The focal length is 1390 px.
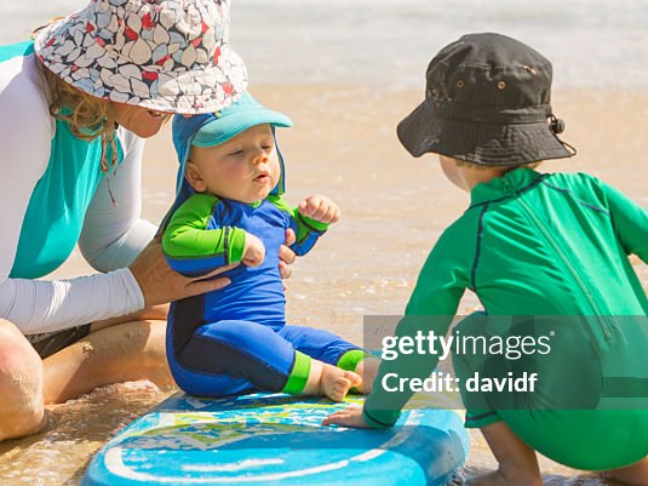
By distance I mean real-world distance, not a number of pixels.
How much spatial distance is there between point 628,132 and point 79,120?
464 centimetres

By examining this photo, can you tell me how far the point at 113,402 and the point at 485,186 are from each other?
53.9 inches

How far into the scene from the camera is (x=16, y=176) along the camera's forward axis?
9.98 feet

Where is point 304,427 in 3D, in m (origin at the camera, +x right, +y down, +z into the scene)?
(-0.04, 0.41, 3.10)

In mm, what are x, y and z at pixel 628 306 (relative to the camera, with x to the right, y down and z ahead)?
(632, 131, 2933)

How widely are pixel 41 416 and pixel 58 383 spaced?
1.15 feet

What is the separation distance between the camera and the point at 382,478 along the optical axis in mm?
2792

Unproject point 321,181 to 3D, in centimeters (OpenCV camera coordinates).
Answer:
(-1, -29, 643)

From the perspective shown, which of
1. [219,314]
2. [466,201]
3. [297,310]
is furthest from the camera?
[466,201]

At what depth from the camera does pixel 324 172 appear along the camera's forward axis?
6.59 metres

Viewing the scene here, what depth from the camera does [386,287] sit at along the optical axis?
4.81 meters

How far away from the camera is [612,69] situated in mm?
8938

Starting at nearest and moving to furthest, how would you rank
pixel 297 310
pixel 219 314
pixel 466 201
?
pixel 219 314
pixel 297 310
pixel 466 201

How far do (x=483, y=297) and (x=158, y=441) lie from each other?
0.77m

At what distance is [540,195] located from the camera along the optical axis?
9.67ft

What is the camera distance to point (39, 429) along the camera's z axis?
3.47 m

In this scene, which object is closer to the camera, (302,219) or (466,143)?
(466,143)

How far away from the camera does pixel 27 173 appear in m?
3.06

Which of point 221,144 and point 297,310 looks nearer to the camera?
point 221,144

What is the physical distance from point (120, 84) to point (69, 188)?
429mm

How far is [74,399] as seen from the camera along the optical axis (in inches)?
151

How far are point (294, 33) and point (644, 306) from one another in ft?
26.8

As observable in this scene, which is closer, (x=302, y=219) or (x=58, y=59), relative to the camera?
(x=58, y=59)
